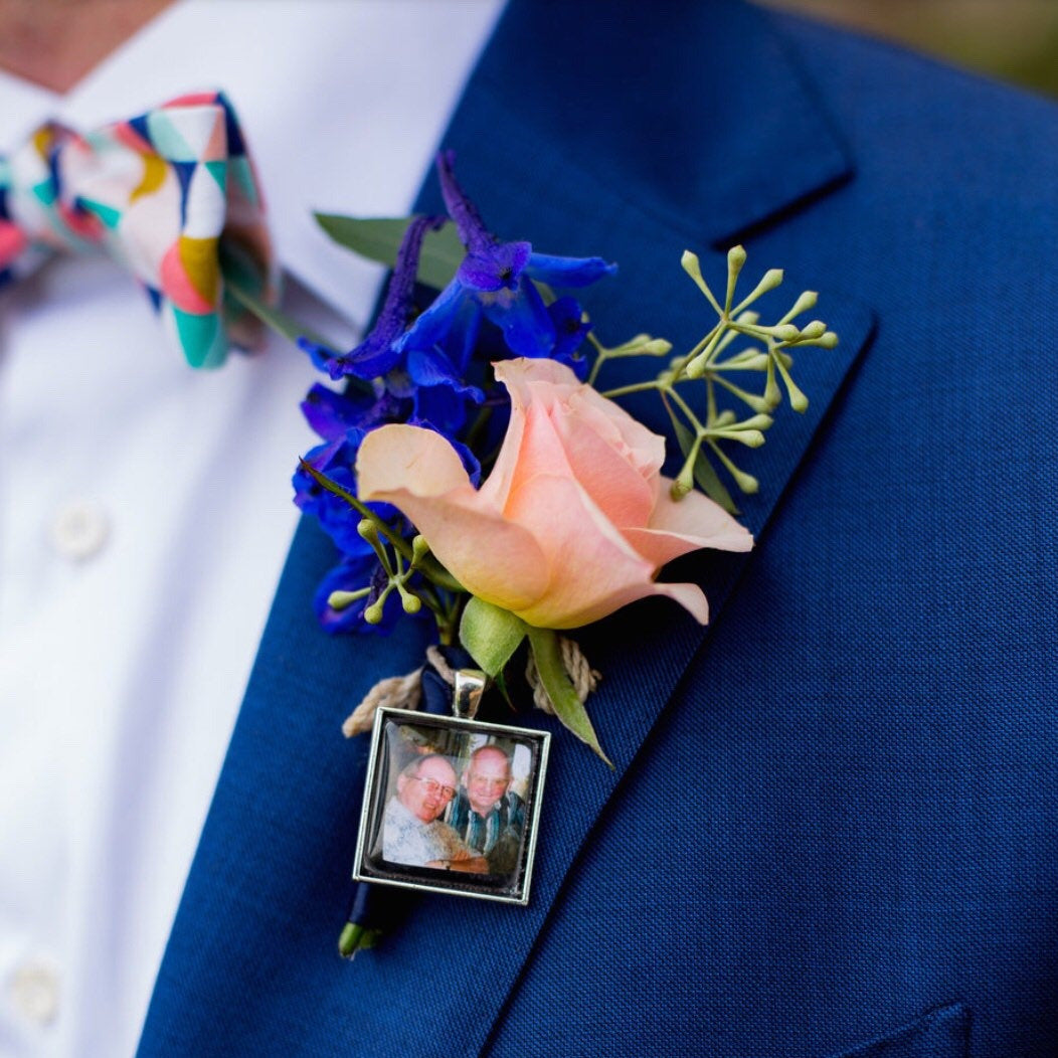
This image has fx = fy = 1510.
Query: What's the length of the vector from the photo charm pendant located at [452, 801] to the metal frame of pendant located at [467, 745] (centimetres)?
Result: approximately 0.9 centimetres
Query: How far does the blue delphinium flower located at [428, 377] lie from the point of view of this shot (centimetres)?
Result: approximately 23.9 centimetres
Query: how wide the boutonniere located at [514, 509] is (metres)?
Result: approximately 0.073 metres
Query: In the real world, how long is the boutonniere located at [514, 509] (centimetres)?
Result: approximately 11.7 centimetres
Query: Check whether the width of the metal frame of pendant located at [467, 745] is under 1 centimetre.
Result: no
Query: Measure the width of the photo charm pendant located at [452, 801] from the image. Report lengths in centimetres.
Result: approximately 2.8 centimetres
